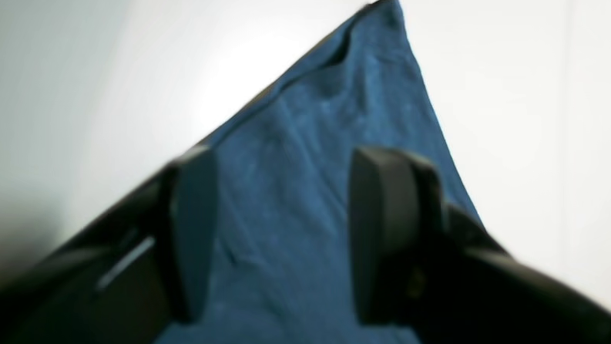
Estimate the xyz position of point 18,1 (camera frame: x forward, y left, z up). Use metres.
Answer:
(0.164, 0.113, 0.067)

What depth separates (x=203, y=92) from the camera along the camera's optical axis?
0.207 meters

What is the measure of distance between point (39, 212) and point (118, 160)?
1.46 inches

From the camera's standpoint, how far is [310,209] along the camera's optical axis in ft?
0.781

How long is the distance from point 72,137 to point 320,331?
161mm

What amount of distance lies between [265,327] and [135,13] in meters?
0.164

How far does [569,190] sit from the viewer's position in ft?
1.406

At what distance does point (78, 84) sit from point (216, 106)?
62mm

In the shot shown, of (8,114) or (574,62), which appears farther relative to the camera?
(574,62)

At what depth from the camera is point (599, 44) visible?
1.602ft

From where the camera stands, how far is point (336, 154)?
25.2cm

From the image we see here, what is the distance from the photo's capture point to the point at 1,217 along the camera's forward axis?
15.4 centimetres

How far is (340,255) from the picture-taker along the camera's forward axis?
24.7cm

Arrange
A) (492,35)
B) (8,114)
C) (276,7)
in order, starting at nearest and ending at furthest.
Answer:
(8,114)
(276,7)
(492,35)

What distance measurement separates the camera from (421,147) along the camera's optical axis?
29.9 centimetres

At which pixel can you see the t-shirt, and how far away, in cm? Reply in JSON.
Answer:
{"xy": [312, 173], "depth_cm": 24.2}

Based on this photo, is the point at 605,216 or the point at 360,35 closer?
the point at 360,35

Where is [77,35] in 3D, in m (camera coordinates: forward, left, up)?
(0.176, 0.096, 0.057)
